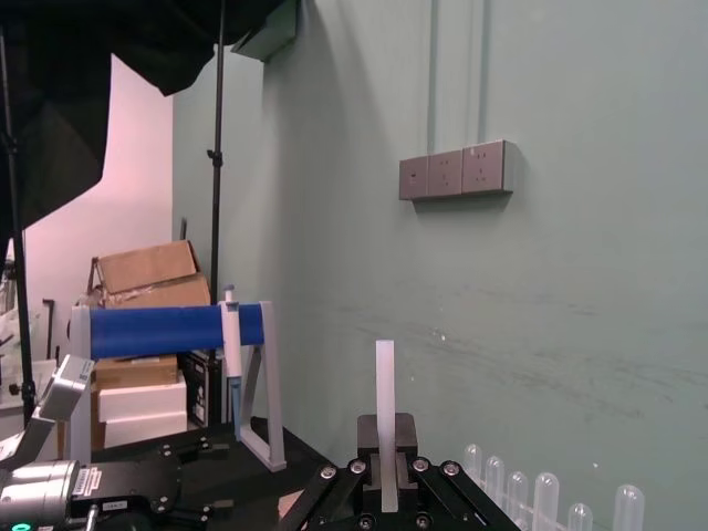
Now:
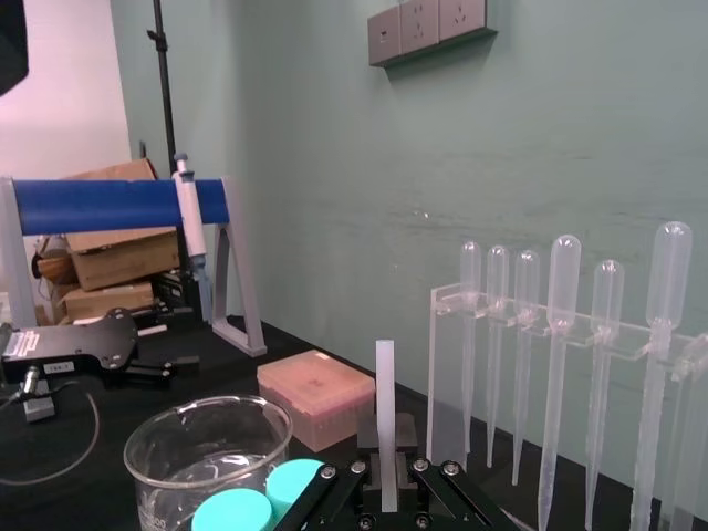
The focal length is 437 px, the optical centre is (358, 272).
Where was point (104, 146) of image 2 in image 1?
[149, 221]
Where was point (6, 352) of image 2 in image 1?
[74, 490]
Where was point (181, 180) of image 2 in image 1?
[227, 309]
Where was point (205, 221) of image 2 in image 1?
[243, 344]
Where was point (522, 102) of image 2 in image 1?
[533, 254]
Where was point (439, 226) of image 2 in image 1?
[455, 350]
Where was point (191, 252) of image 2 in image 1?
[229, 374]
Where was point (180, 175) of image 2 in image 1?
[226, 304]
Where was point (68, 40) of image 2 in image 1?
[132, 130]
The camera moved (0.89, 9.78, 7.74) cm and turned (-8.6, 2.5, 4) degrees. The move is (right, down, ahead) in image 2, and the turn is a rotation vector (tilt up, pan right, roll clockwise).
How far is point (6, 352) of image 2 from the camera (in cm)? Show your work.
Same point in image 1: (74, 490)
Lens distortion: small
Corrected for the turn = (74, 490) rotated by (8.6, -2.5, -4) degrees = (79, 437)
Parallax in y = 437 - 352 = 85 px
Pixels from centre = 437 - 272 = 165 px
Depth = (focal length * move down - pixels from centre * move ahead) / parallax = (437 * 9.78 - 165 * 7.74) / 85 = (4273.86 - 1277.1) / 85 = 2996.76 / 85 = 35.3 cm
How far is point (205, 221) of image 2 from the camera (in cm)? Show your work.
Same point in image 1: (243, 344)
Lens distortion: small
Corrected for the turn = (243, 344) rotated by (8.6, -2.5, -4) degrees = (227, 287)
Parallax in y = 287 - 221 = 66 px
Pixels from centre = 287 - 272 = 15 px
Depth = (focal length * move down - pixels from centre * move ahead) / parallax = (437 * 9.78 - 15 * 7.74) / 66 = (4273.86 - 116.1) / 66 = 4157.76 / 66 = 63.0 cm
